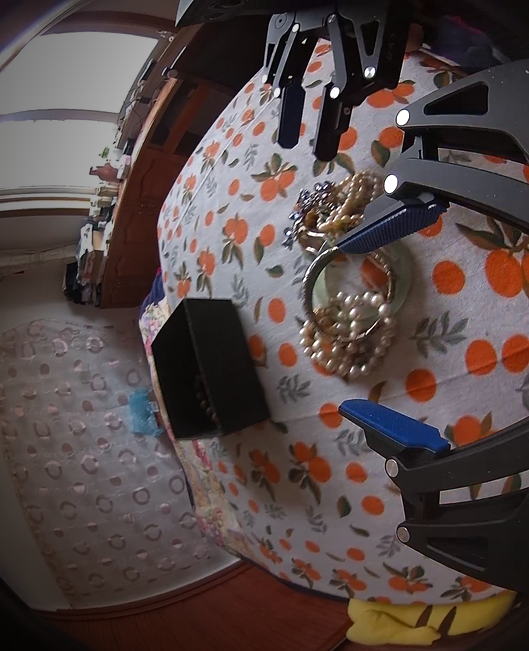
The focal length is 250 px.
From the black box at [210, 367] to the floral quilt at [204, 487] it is 115.2cm.
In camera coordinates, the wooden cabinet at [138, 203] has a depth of 117.0cm.
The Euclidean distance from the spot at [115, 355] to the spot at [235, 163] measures 202.0cm.
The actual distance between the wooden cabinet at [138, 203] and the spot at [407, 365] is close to 154.7cm.
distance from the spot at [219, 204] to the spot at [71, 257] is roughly 204.0cm
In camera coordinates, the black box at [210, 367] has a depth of 20.4cm.
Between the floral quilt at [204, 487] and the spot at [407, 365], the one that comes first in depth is the spot at [407, 365].
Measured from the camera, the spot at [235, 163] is 25.3cm away.
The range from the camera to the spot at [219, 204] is 27.7cm.
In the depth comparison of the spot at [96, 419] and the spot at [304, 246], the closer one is the spot at [304, 246].
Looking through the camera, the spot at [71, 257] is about 147.1cm away.
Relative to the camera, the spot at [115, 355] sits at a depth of 175.0cm.
